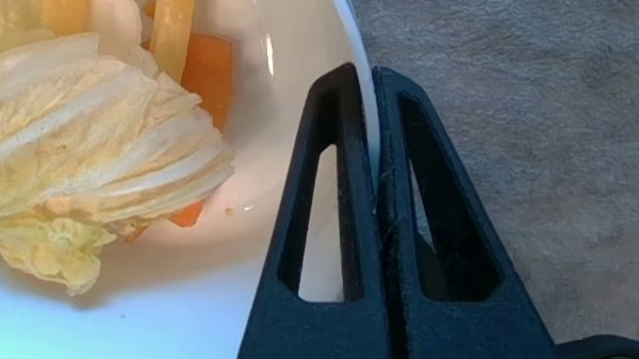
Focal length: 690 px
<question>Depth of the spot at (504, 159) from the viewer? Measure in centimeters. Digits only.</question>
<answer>82.8</answer>
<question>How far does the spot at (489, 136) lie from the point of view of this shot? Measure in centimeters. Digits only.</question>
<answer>81.8</answer>
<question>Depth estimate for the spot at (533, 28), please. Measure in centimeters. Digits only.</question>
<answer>76.1</answer>
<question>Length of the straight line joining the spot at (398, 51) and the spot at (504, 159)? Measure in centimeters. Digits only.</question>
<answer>18.3</answer>
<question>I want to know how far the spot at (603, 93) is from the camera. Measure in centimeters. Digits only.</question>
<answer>78.2</answer>
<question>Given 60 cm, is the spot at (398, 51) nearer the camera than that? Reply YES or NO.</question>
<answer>NO.</answer>
